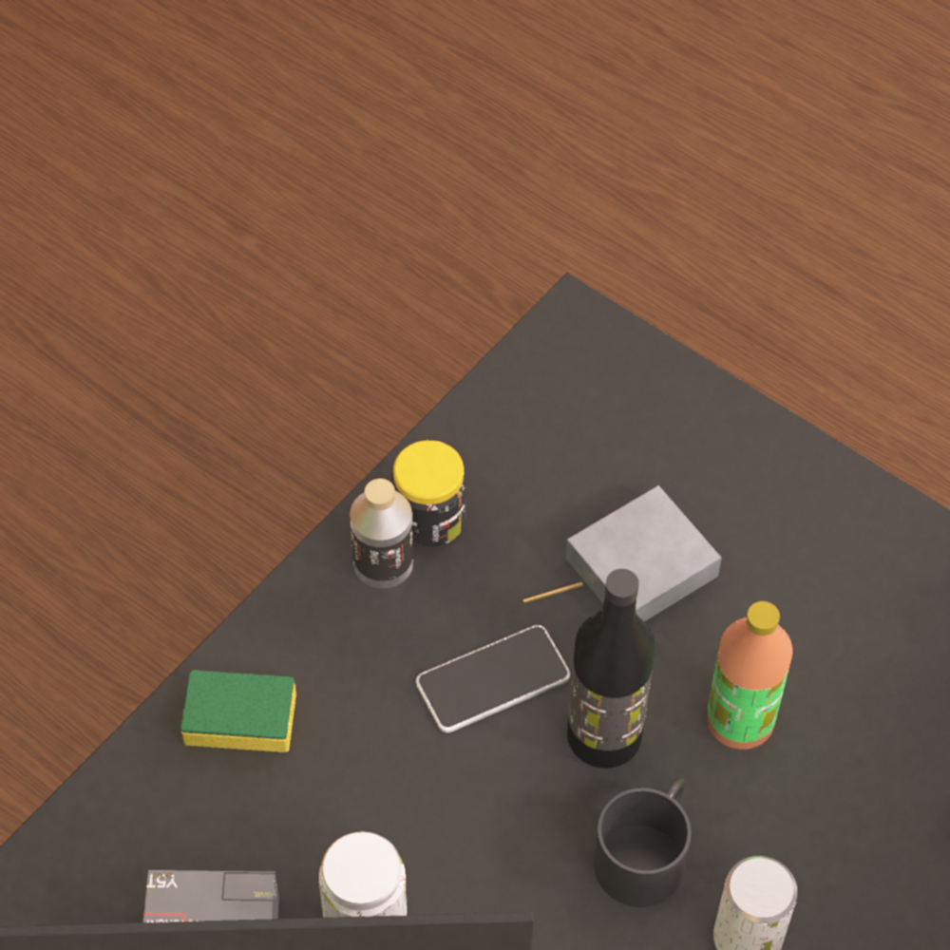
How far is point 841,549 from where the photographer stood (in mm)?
2458

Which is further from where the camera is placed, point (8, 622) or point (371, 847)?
point (8, 622)

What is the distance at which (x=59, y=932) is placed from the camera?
5.713ft

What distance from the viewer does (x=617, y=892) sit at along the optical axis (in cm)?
222.0

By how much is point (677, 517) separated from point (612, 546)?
3.12 inches

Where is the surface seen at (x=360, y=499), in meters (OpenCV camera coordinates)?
(-0.117, 0.025, 2.358)

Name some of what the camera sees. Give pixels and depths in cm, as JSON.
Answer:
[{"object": "jar", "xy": [362, 878], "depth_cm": 211.0}]

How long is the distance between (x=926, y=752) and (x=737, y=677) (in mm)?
248

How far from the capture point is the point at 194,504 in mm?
3504

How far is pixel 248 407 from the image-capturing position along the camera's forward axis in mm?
3605

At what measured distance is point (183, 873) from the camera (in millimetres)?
2181

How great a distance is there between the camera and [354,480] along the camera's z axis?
3531 mm

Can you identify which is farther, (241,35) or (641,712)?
(241,35)

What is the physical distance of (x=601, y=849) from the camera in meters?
2.186

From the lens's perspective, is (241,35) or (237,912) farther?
(241,35)

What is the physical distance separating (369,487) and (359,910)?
44.5cm

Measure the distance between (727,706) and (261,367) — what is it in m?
1.550

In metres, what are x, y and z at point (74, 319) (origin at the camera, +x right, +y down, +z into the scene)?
(-0.641, -0.249, 3.696)
